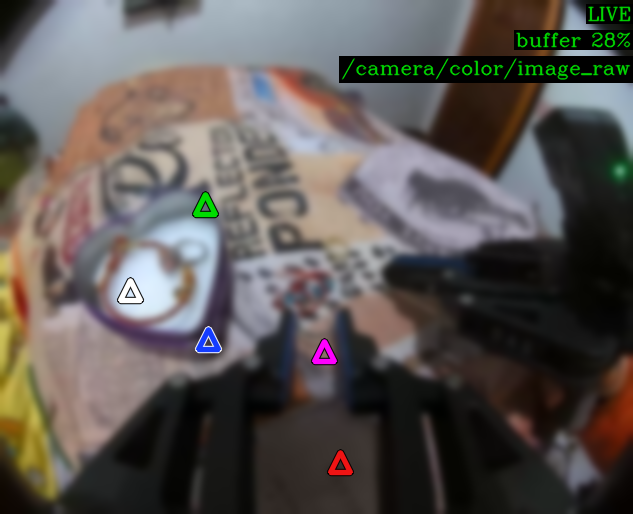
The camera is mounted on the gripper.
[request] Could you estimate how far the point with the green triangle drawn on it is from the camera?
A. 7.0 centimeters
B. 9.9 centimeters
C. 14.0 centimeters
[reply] C.
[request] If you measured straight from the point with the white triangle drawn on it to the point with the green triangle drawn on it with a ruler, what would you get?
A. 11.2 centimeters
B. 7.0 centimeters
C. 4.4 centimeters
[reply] B.
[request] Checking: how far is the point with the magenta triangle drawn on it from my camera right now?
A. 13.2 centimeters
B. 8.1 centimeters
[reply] A.
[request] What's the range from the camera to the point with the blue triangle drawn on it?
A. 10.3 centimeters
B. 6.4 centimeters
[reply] A.
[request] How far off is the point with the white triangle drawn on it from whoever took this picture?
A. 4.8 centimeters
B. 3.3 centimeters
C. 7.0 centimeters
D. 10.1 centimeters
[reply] D.
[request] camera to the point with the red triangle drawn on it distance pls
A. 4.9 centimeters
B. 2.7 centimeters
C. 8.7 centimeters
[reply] C.
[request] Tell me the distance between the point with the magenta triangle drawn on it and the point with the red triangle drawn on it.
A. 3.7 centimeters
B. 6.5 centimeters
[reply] B.
